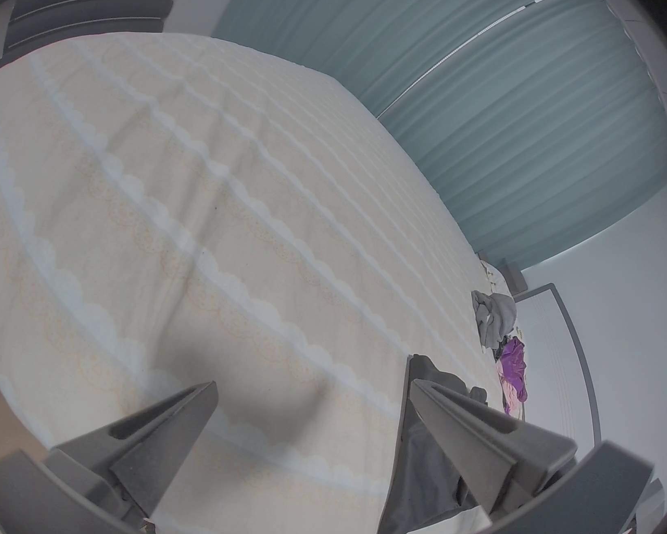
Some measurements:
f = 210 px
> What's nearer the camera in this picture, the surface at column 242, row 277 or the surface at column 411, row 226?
The surface at column 242, row 277.
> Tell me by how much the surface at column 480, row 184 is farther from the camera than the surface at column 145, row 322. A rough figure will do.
125 cm.
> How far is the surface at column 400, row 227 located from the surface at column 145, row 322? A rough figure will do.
41 cm.
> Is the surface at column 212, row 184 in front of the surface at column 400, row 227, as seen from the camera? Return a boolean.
True
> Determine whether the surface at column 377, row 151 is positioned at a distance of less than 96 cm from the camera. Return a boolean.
True
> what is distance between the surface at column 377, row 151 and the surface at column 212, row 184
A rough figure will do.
58 cm.
